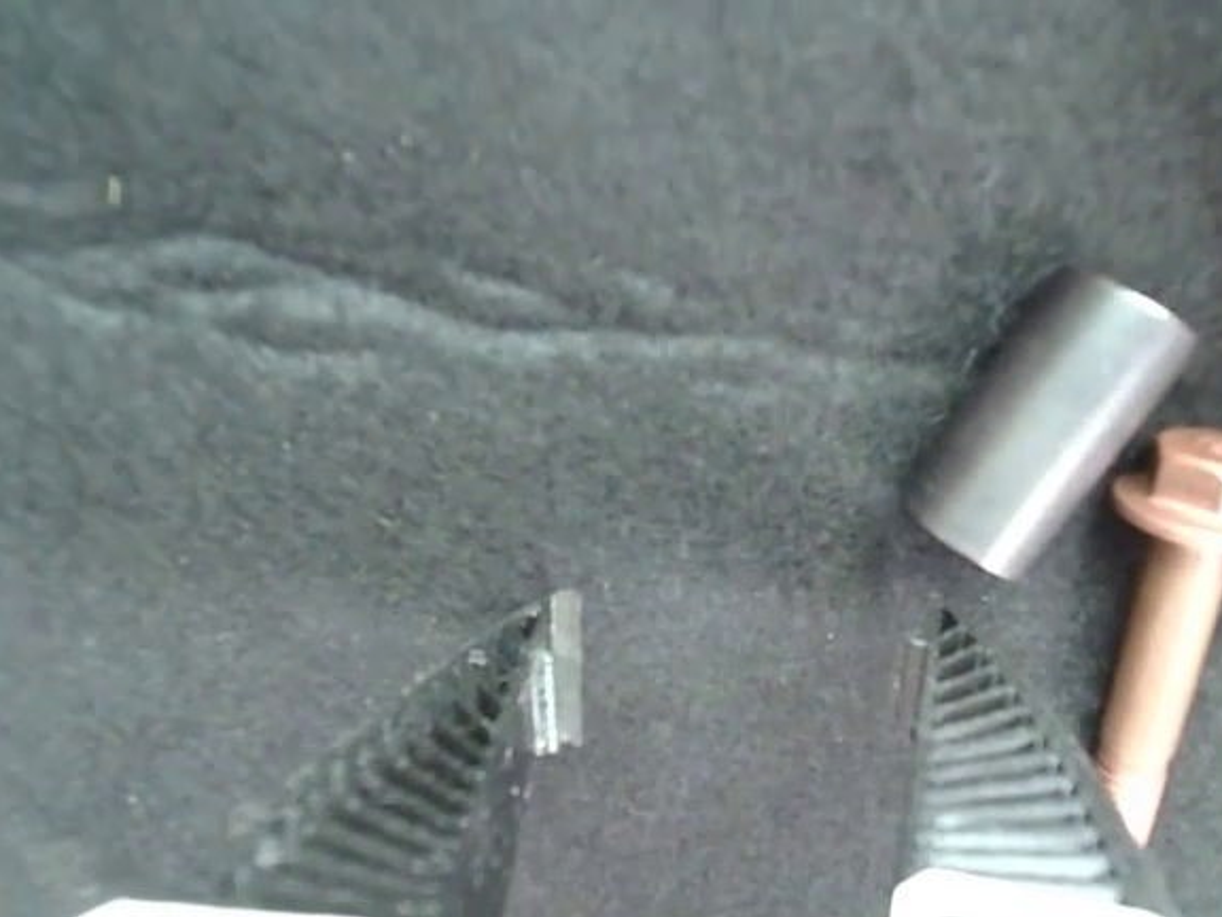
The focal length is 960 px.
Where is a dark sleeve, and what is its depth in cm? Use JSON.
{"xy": [1049, 451], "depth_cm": 11.9}
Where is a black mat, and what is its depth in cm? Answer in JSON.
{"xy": [421, 319], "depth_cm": 12.7}
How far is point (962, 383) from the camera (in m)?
0.130
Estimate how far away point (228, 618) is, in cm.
14.0
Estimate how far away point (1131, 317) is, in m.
0.114
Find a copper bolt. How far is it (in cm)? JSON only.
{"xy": [1182, 576], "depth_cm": 13.1}
